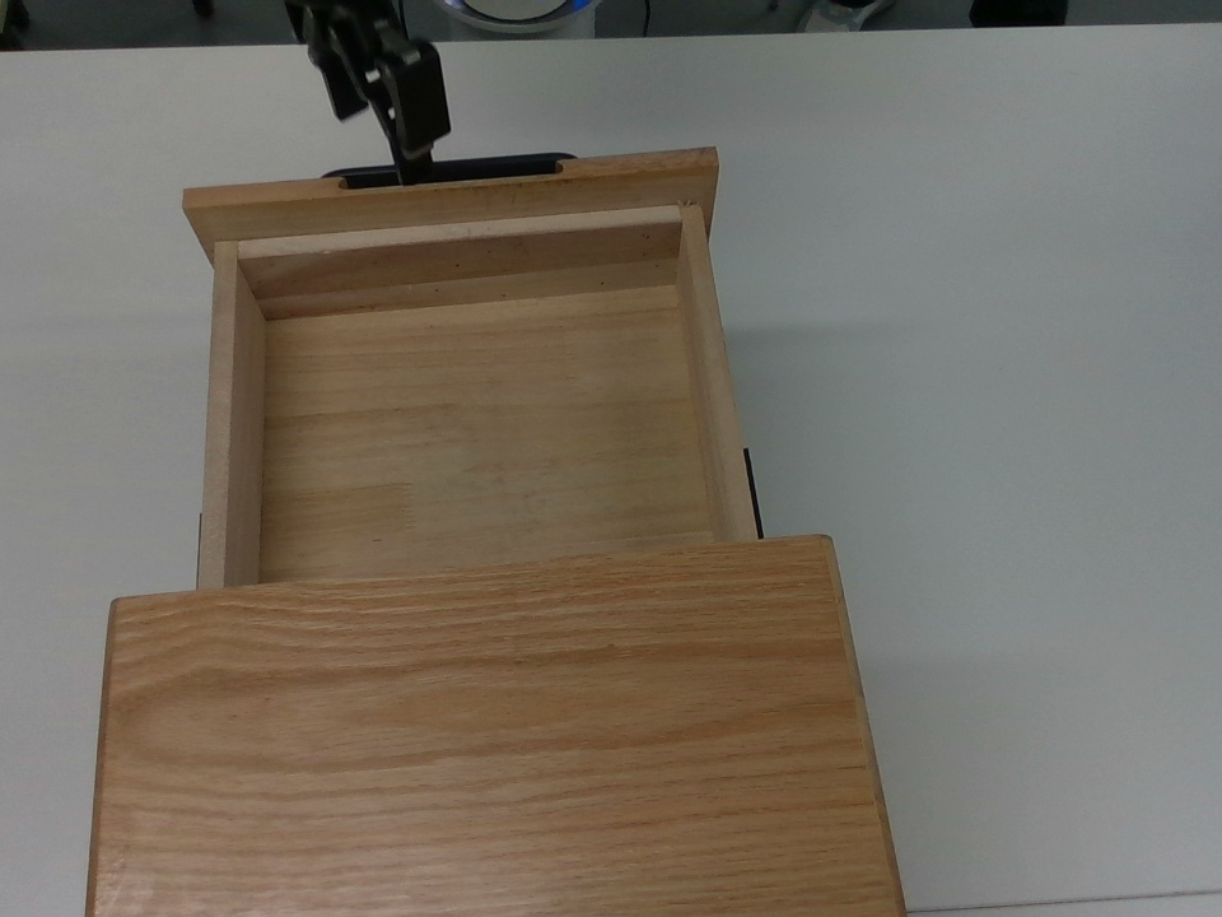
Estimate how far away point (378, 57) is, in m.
0.603
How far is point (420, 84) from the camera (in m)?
0.591
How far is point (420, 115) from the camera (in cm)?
62.5
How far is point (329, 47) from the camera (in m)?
0.656
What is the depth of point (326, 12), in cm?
61.3
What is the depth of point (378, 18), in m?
0.582
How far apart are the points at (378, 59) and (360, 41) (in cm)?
1.4
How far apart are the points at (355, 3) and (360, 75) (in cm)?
4.6
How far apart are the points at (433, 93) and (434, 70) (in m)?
0.014
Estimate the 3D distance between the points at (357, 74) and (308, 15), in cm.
4.3
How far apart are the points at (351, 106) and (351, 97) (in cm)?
0.6
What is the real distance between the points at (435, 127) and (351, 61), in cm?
5.5
